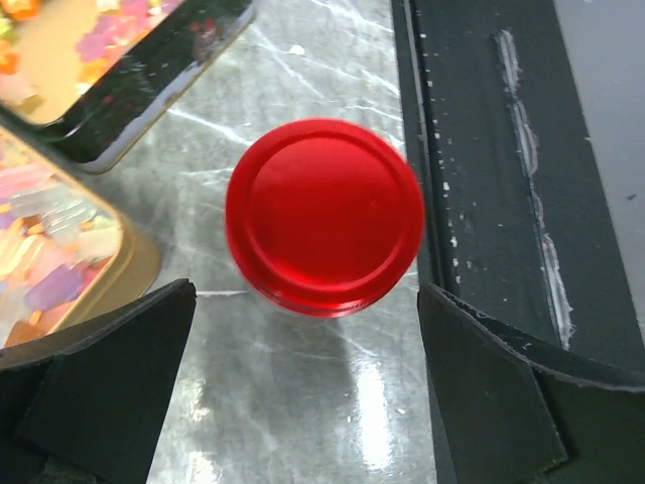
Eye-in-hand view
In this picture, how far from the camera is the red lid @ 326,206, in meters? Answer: 0.128 m
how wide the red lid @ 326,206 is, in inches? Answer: 2.6 in
